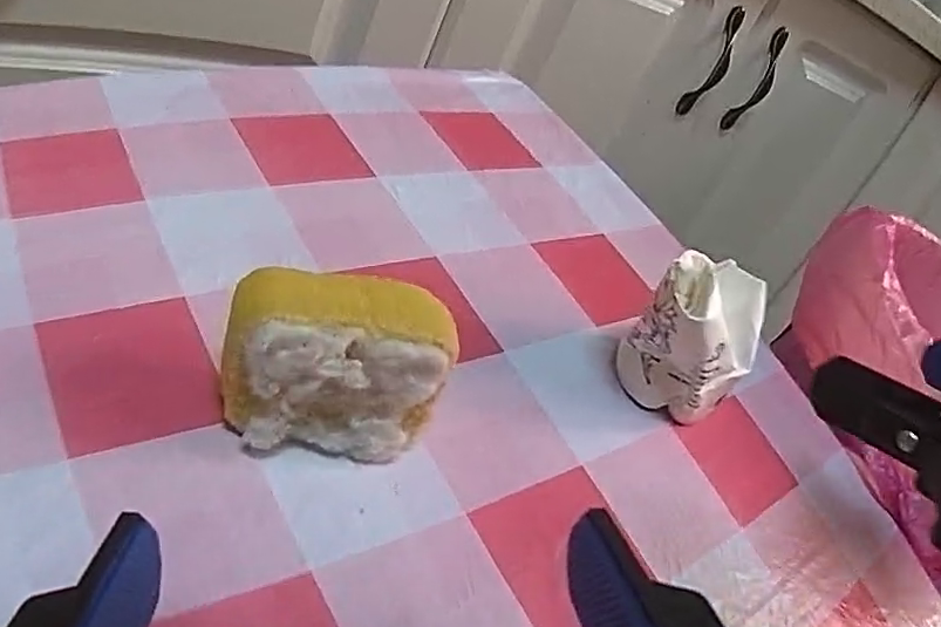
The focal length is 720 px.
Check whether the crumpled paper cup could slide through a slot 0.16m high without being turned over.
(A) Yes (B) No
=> A
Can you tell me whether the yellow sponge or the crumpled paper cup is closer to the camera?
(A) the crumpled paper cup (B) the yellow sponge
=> B
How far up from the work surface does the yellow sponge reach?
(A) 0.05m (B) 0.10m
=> A
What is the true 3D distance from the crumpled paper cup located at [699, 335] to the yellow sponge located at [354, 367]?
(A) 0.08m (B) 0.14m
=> B
